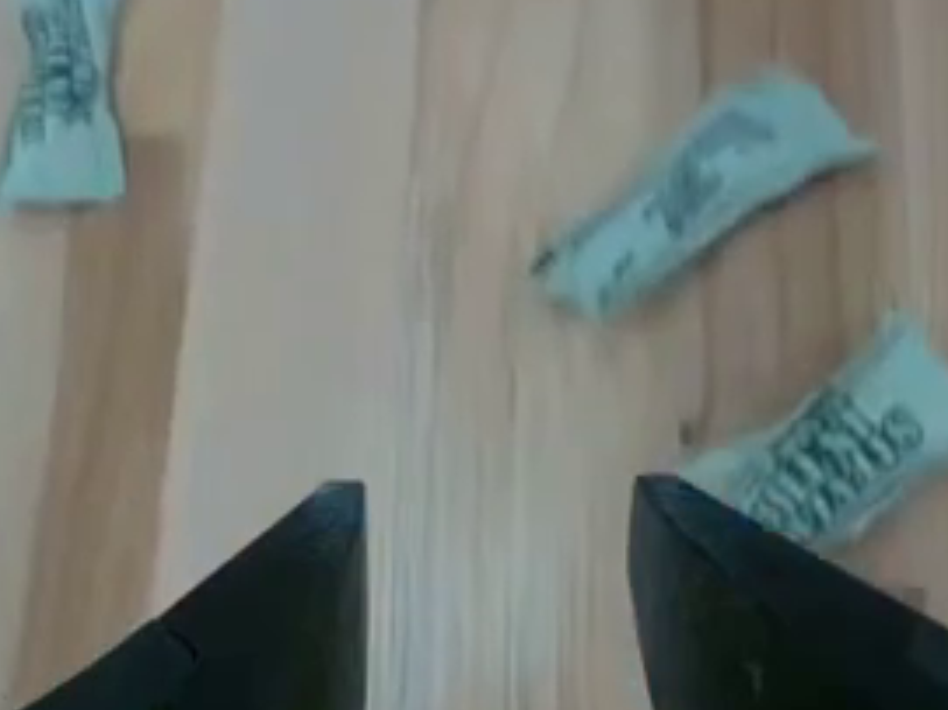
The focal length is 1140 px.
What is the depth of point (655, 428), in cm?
19.0
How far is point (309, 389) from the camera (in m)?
0.210
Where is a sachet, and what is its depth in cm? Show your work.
Pixel: (830, 435)
Edge pixels: (804, 399), (883, 511)
Size in the image = sqrt((883 - 804)^2 + (511 - 399)^2) = 137 px
True size ≈ 2.0 cm
Distance from the camera = focal length * true size / size in the image = 1140 * 2.0 / 137 = 16.6 cm
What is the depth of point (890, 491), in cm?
17.0
